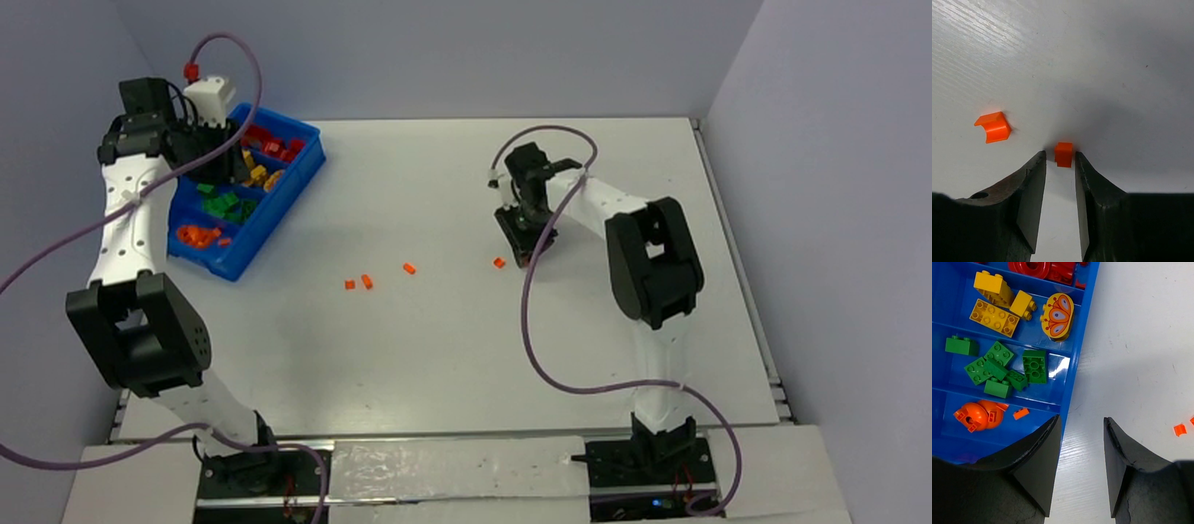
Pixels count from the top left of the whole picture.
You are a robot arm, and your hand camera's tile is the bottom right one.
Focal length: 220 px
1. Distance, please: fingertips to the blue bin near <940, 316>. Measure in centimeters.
25.7
